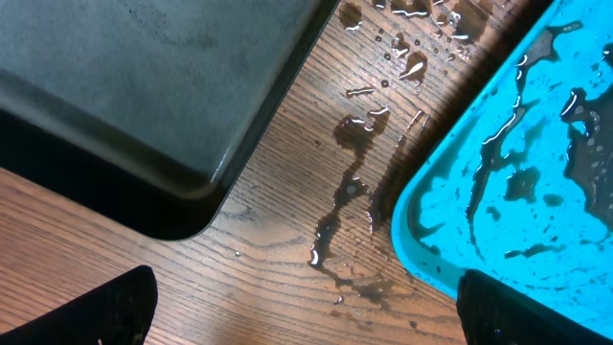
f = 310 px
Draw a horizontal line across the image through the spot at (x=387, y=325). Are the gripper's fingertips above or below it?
above
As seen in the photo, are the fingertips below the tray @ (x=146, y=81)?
yep
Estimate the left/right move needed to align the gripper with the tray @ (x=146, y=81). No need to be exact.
left 83 millimetres
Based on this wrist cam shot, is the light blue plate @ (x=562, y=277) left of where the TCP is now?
nope
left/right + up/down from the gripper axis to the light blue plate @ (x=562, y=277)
right 179 millimetres; down 88 millimetres
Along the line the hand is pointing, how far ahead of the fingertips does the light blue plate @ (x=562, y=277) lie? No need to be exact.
91 millimetres
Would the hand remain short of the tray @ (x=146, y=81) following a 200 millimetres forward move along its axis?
nope
